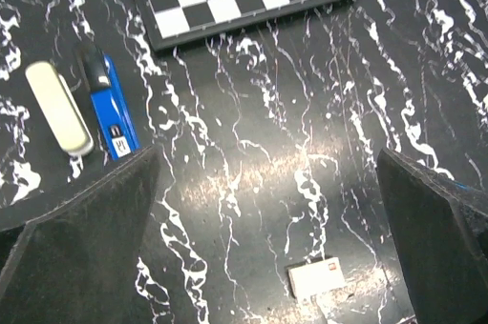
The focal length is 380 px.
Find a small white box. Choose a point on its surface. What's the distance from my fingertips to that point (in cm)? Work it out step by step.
Where the fingertips would meet: at (268, 157), depth ≈ 14.9 cm
Small white box: at (312, 279), depth ≈ 40.6 cm
Forward = object depth - fingertip depth = 40.6 - 14.9 = 25.7 cm
Right of the fingertips ≈ 4.5 cm
Down from the fingertips ≈ 16.5 cm
Straight-line distance = √(forward² + right² + down²) = √(25.7² + 4.5² + 16.5²) = 30.9 cm
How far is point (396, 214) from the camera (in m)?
0.128
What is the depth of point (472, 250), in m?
0.081
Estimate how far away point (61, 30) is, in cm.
47.2
